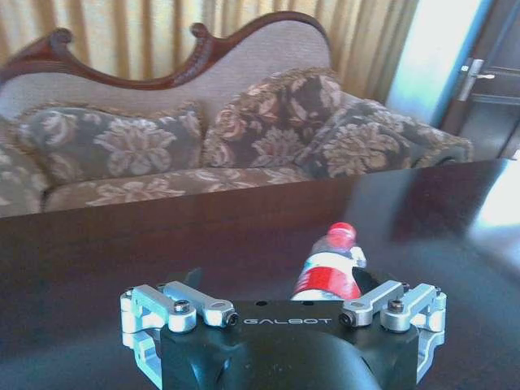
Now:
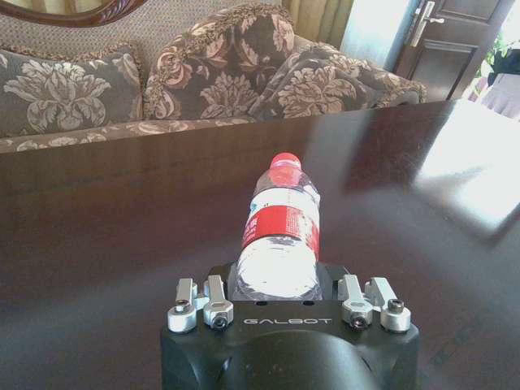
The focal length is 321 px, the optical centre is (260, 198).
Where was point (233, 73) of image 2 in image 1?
[282, 127]
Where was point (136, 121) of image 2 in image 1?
[194, 168]
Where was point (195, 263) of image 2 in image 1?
[244, 299]
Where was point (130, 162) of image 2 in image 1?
[197, 215]
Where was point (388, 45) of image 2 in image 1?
[435, 99]
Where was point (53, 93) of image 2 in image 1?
[130, 144]
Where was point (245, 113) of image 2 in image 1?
[292, 162]
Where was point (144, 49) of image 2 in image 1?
[206, 106]
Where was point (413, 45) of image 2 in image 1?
[461, 99]
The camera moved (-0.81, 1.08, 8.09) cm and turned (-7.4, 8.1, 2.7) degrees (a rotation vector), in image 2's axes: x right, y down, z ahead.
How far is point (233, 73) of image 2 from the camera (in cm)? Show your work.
Same point in image 1: (282, 127)
Lens distortion: small
Corrected for the turn = (282, 127) rotated by (7.4, -8.1, -2.7) degrees = (232, 82)
Shift in y = 82 - 73 = 9 px, too small to triangulate
Estimated depth ≈ 139.4 cm
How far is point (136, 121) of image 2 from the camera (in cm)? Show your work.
Same point in image 1: (194, 168)
Lens distortion: small
Corrected for the turn = (194, 168) rotated by (7.4, -8.1, -2.7) degrees = (141, 128)
Shift in y = 128 - 121 = 7 px, too small to triangulate
Estimated depth ≈ 127.8 cm
